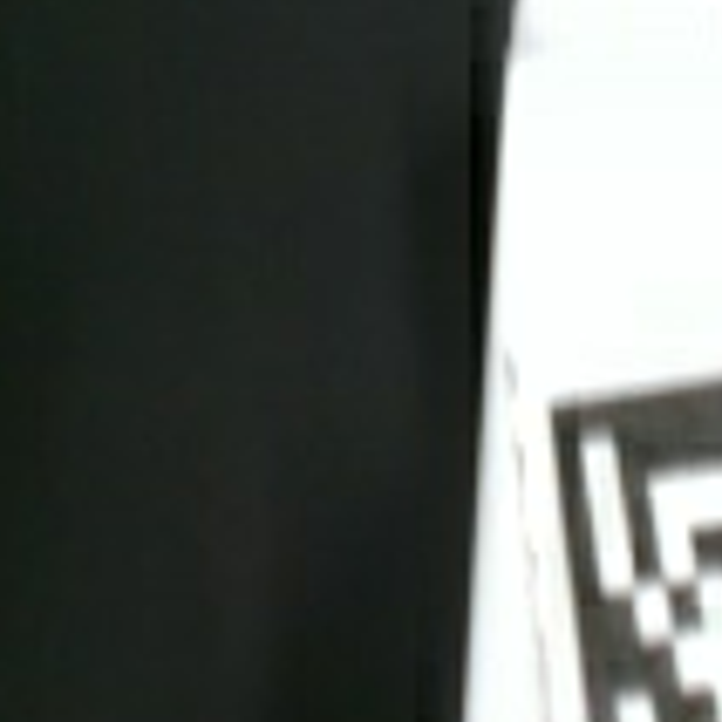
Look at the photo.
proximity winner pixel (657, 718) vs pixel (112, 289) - pixel (657, 718)
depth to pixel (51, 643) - 0.120 metres
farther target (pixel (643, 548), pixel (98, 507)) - pixel (98, 507)
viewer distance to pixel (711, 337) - 0.089 metres
